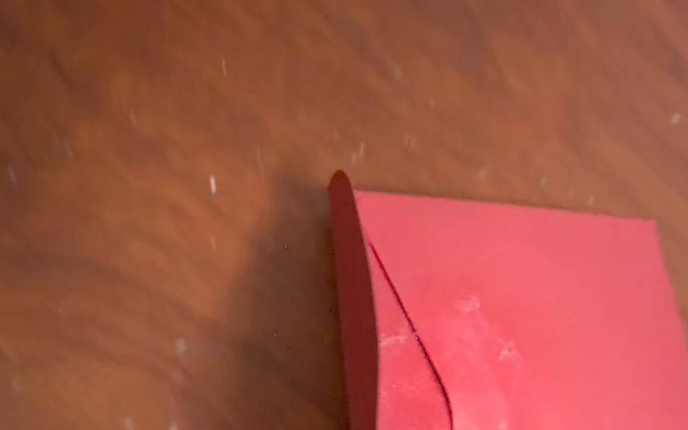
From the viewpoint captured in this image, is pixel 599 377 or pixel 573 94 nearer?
pixel 599 377

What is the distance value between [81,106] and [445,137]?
95mm

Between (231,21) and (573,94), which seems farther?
(573,94)

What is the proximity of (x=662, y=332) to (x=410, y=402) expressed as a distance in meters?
0.089

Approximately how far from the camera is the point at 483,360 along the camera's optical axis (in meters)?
0.123

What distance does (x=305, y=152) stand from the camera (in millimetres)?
142

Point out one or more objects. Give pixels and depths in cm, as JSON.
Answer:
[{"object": "envelope", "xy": [566, 419], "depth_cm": 12.4}]

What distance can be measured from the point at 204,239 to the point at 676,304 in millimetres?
142

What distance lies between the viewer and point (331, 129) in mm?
146

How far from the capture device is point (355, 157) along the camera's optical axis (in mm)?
145

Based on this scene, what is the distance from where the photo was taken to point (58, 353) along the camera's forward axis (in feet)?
0.360

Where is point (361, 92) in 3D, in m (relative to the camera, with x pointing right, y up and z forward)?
(0.005, 0.031, 0.153)

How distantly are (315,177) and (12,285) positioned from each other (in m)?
0.073

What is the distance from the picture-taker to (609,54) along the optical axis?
186mm

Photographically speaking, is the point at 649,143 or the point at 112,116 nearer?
the point at 112,116

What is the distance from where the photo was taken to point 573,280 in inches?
5.61

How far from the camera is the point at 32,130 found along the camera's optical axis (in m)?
0.127

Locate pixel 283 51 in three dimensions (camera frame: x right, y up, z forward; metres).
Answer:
(-0.016, 0.040, 0.151)
